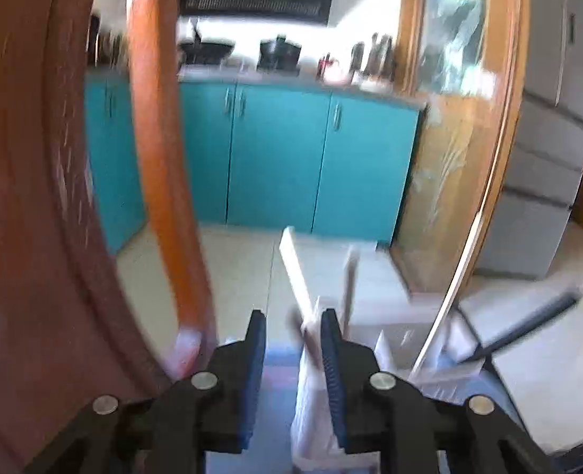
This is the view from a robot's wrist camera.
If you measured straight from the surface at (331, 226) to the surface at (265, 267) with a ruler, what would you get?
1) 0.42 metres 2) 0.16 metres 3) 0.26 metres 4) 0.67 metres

1

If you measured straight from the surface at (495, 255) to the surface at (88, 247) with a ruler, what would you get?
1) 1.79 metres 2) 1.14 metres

1

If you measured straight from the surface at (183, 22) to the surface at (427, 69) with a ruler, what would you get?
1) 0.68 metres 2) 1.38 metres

2

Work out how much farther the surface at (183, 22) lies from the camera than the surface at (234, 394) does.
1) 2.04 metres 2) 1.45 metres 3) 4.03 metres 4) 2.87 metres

2

